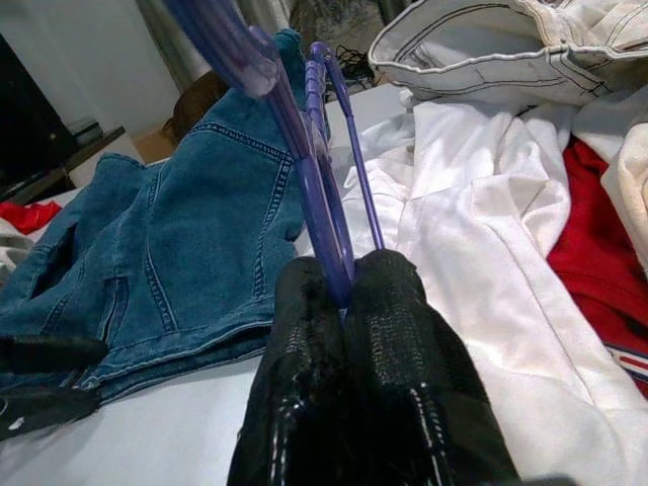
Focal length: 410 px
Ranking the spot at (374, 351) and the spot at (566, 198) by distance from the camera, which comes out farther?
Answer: the spot at (566, 198)
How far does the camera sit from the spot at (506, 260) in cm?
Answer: 16.9 cm
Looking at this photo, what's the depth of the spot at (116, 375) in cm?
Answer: 25.6 cm
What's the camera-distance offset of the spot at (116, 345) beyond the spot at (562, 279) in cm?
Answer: 10.4 cm
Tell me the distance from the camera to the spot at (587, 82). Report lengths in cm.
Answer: 23.2 cm
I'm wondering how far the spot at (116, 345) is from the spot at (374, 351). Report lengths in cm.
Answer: 27.1 cm
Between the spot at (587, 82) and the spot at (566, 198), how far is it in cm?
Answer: 7.9 cm
